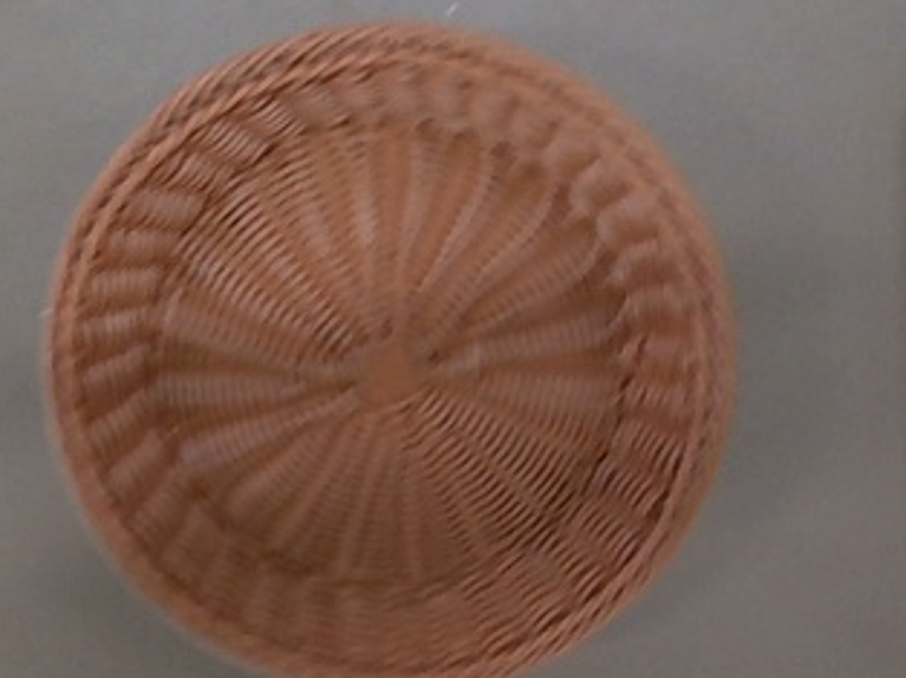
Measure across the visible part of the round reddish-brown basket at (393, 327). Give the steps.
Physical span ≈ 28.6 cm
Edges: (50, 359), (731, 359)
Span in the image = 731 - 50 = 681 px
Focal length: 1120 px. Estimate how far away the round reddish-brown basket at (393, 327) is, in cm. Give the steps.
Distance from the camera = focal length · physical span / span in the image = 1120 · 28.6 / 681 = 47.0 cm
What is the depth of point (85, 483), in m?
0.486
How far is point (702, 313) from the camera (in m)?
0.466
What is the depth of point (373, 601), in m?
0.546
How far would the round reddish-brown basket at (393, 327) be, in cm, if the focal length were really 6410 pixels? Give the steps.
Distance from the camera = focal length · physical span / span in the image = 6410 · 28.6 / 681 = 269.2 cm
